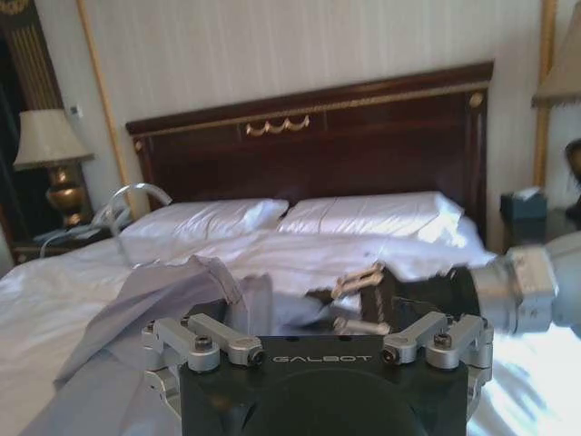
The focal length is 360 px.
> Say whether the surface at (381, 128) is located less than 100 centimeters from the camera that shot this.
No
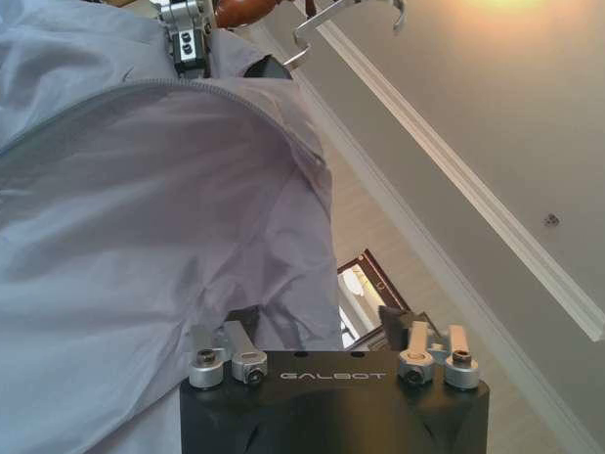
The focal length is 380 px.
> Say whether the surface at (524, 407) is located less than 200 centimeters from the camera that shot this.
No
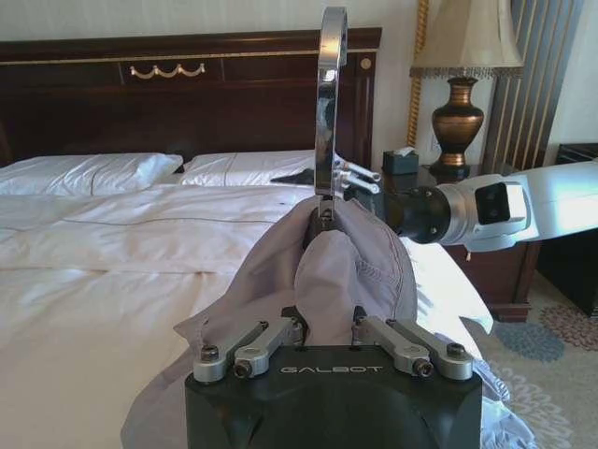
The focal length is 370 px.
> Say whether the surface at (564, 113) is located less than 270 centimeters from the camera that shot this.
Yes
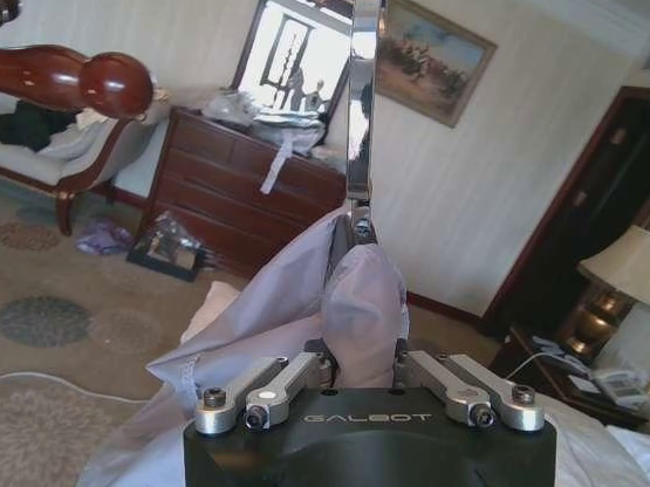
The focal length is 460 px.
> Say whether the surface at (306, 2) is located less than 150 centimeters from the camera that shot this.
No
